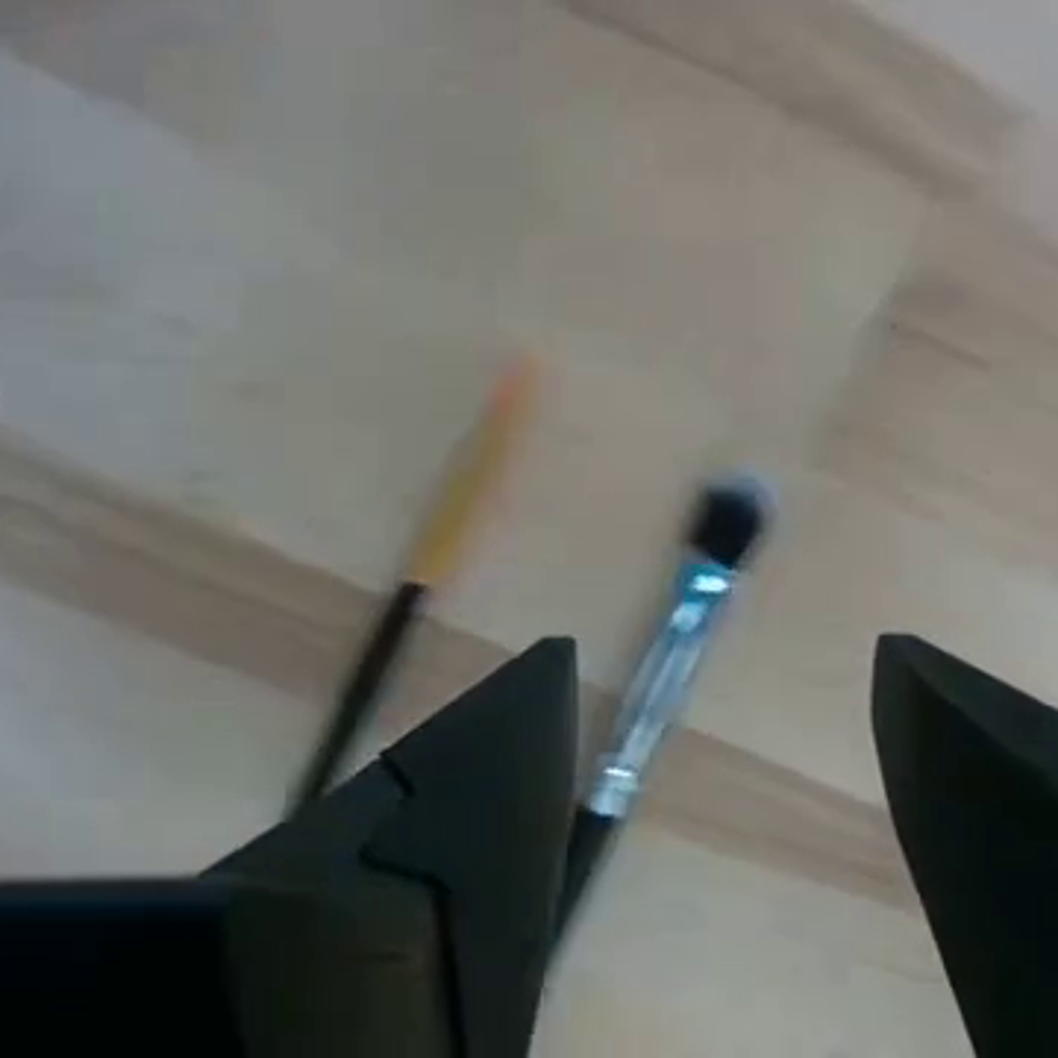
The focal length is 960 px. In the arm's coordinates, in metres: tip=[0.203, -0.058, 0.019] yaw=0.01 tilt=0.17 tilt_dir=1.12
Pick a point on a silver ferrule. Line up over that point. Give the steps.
Silver ferrule: pixel (686, 636)
Going straight down, the gripper lands at: (710, 597)
Error right in the image ≈ -0.003 m
Error up in the image ≈ -0.006 m
Image right, in the arm's axes = (cos(yaw), sin(yaw)) = (cos(0.01), sin(0.01)) = (1.000, 0.010)
Image up, in the arm's axes = (-sin(yaw), cos(yaw)) = (-0.010, 1.000)
Move = error right × image right + error up × image up = -0.003 × (1.000, 0.010) + (-0.006) × (-0.010, 1.000) = (-0.003, -0.006) m
Goal = tip + move = (0.203, -0.058) + (-0.003, -0.006) = (0.200, -0.064) m
Distance to move = √((-0.003)² + (-0.006)²) = 0.007 m
Lined up before the move (within 0.02 m)? 0.007 < 0.02, so yes
